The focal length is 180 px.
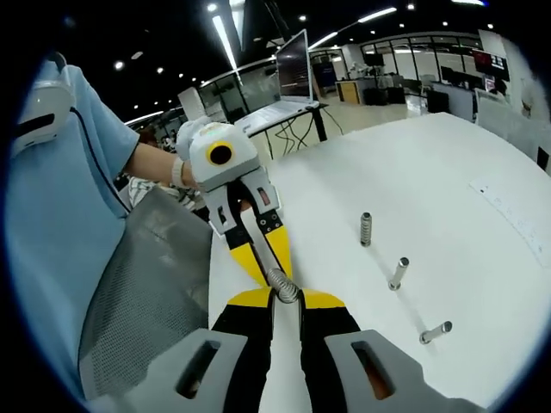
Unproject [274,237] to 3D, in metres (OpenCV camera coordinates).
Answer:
(-0.009, 0.026, 0.171)

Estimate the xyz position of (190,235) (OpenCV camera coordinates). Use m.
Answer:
(-0.194, 0.052, 0.346)

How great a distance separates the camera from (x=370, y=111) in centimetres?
324.7

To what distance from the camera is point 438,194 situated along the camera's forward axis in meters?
0.263

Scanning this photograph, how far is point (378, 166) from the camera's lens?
394 mm

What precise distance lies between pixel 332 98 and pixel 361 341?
6171mm

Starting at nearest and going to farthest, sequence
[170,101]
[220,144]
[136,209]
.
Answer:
[220,144], [136,209], [170,101]

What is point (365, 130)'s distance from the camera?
1.943 feet

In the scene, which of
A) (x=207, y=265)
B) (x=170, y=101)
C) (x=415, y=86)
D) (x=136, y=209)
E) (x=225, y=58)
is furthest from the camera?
(x=170, y=101)

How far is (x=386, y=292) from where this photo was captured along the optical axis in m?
0.186

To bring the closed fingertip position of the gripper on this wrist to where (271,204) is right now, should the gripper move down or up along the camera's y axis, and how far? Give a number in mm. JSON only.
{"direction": "up", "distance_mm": 68}

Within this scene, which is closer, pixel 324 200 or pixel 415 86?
pixel 324 200

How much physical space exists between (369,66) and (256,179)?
5.367m

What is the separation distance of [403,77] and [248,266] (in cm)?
572.3

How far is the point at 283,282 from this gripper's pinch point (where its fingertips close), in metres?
0.010

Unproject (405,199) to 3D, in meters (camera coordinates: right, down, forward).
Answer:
(0.231, -0.021, 0.288)

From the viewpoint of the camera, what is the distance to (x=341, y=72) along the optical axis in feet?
13.943

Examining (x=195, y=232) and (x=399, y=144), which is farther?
(x=399, y=144)

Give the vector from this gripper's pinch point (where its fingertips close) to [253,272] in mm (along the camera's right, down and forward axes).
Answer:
(-32, -4, 37)

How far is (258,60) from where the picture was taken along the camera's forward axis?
4.205 m

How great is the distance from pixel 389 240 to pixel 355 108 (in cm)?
449.3

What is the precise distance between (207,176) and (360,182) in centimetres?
31.7

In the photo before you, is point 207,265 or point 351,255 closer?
point 351,255

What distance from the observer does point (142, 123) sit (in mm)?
4096

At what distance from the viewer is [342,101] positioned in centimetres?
448.6

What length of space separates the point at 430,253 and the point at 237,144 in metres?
0.286

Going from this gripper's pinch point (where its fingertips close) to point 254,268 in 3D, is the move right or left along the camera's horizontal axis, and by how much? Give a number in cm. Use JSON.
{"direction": "left", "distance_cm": 3.1}
